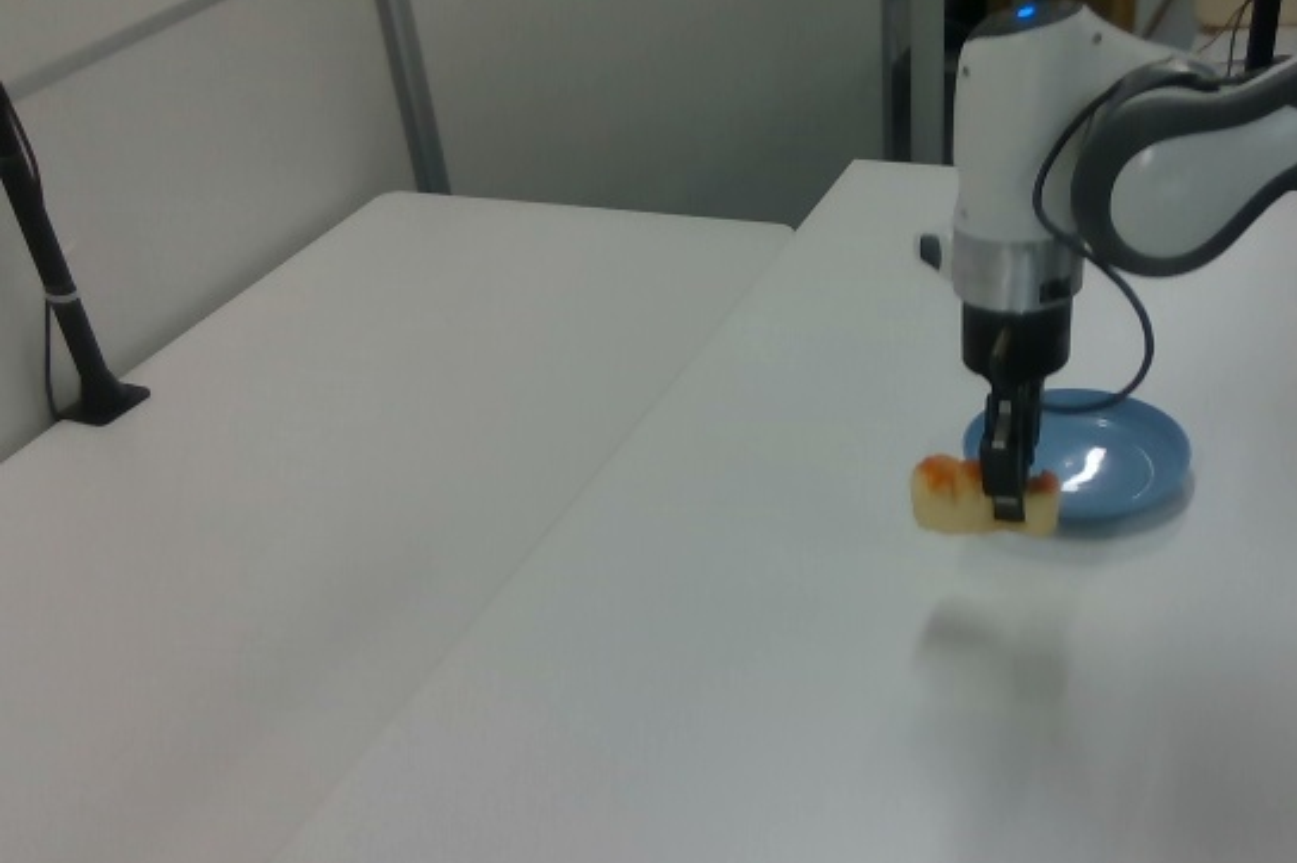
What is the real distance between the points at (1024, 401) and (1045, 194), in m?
0.151
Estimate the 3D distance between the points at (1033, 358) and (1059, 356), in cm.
2.2
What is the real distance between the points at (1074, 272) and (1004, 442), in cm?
12.0
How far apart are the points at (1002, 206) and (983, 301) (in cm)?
6.6
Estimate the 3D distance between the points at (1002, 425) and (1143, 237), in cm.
20.2
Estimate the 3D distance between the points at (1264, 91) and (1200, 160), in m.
0.048
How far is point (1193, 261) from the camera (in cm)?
83.2
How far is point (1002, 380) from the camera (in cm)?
98.3
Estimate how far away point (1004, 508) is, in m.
1.056
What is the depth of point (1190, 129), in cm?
79.4
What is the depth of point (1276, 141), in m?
0.789
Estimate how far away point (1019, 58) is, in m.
0.865
